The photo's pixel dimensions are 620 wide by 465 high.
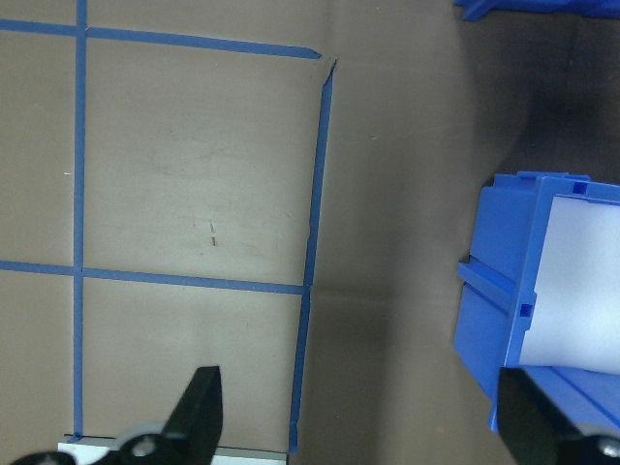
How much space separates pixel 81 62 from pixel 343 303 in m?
0.34

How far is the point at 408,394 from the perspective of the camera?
0.48 m

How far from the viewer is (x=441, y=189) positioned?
44.4 cm

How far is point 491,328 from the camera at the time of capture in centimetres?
38.4

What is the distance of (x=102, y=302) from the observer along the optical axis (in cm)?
45.8

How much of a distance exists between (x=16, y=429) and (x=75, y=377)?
91 millimetres

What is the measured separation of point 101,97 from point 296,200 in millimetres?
209

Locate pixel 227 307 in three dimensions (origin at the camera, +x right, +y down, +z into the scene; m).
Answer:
(-0.089, 0.077, 0.460)

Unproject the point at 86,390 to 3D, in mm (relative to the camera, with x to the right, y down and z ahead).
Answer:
(-241, 167, 473)

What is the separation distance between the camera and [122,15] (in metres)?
0.41

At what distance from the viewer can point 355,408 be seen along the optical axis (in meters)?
0.48

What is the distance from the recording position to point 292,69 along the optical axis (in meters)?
0.42

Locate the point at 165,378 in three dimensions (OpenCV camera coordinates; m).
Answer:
(-0.157, 0.153, 0.472)

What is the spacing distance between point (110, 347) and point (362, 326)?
0.26 meters

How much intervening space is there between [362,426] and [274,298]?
0.17 metres

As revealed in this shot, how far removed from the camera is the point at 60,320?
0.46m

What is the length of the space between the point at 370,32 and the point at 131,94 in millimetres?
233

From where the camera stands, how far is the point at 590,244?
44.8 cm
